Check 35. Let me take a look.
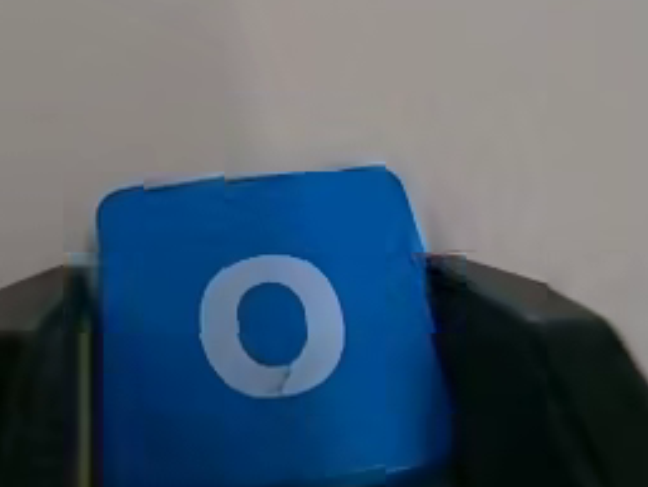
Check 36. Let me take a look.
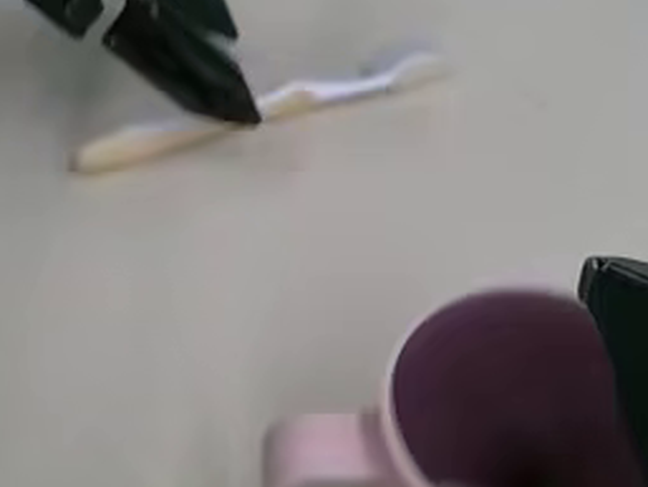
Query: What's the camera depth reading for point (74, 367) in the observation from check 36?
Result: approx. 33.5 cm
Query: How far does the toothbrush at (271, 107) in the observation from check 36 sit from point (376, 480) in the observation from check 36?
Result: approx. 23.2 cm
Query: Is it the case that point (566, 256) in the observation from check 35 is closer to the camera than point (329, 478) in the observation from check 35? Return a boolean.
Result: false
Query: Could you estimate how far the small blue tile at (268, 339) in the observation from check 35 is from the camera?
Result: approx. 9.4 cm
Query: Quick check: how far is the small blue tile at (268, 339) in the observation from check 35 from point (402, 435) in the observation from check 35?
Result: approx. 1.5 cm
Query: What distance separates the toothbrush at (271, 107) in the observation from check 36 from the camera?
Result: approx. 43.2 cm
